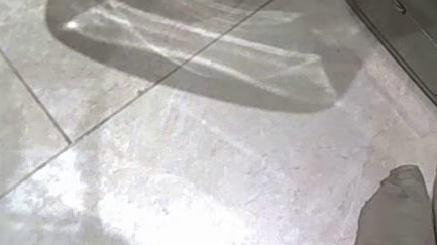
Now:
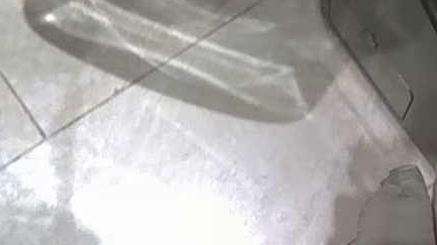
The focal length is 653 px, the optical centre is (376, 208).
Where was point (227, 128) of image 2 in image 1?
[255, 121]
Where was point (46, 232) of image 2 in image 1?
[74, 239]
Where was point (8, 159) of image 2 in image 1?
[34, 168]
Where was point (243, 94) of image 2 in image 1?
[269, 86]
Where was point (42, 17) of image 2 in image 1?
[64, 25]
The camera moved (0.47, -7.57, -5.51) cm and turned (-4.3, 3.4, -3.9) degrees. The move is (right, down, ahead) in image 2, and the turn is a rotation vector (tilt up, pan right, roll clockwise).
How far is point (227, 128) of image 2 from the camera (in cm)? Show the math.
Same point in image 1: (255, 121)
Lens distortion: small
Corrected for the turn = (255, 121) rotated by (4.3, -3.4, 3.9) degrees = (221, 59)
Disparity in y = 59 - 128 = -69 px
Pixels from centre = 59 - 208 = -149 px
Depth = (focal length * move down - pixels from centre * move ahead) / disparity = (653 * (-7.57) - (-149) * (-5.51)) / (-69) = (-4943.21 - 820.99) / (-69) = -5764.2 / (-69) = 83.5 cm
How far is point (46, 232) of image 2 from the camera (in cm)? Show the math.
Same point in image 1: (74, 239)
Lens distortion: small
Corrected for the turn = (74, 239) rotated by (4.3, -3.4, 3.9) degrees = (26, 168)
Disparity in y = 168 - 232 = -64 px
Pixels from centre = 168 - 208 = -40 px
Depth = (focal length * move down - pixels from centre * move ahead) / disparity = (653 * (-7.57) - (-40) * (-5.51)) / (-64) = (-4943.21 - 220.4) / (-64) = -5163.61 / (-64) = 80.7 cm
